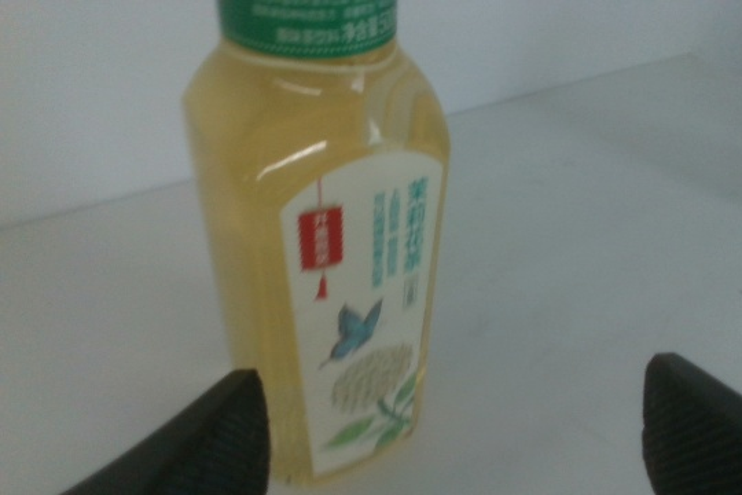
1. Please say if the bottle located at column 330, row 235 is on the left or right of the tool.
a: left b: right
a
2. Suppose you drive the end effector forward by 8.4 cm. Would you still come up short of the bottle located at column 330, row 235?
a: Yes b: No
b
